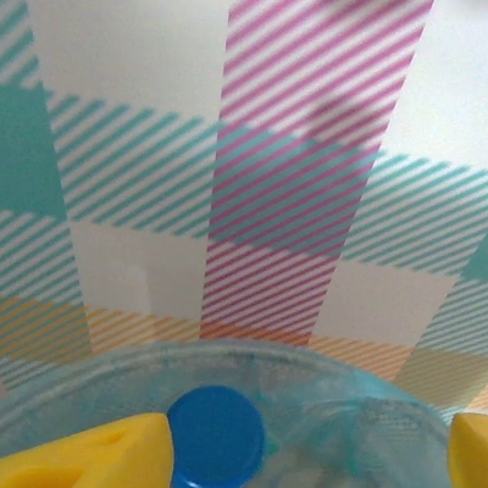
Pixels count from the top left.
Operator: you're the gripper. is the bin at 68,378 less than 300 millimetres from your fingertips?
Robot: yes
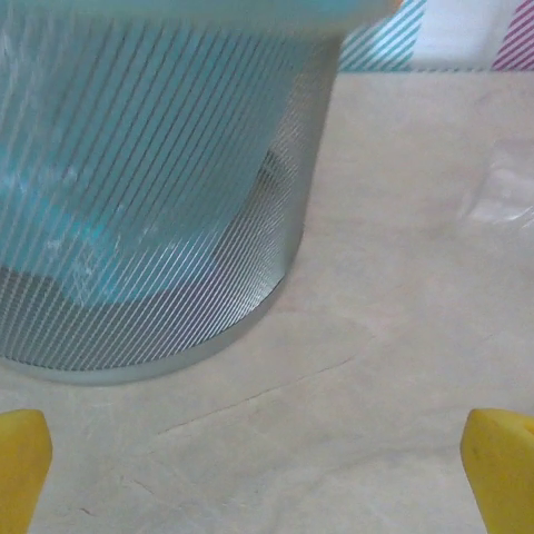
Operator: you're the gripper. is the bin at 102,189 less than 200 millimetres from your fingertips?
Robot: yes
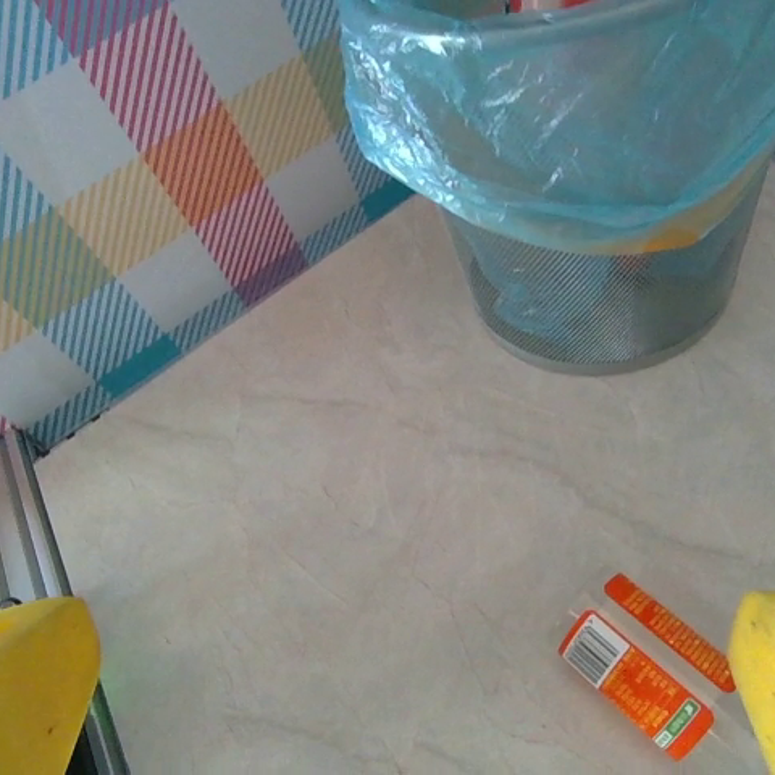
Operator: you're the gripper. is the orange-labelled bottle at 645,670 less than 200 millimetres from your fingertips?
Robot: no
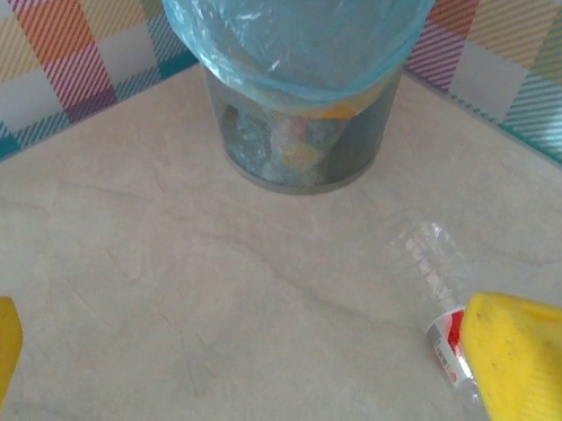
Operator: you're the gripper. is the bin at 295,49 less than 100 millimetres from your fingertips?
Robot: no
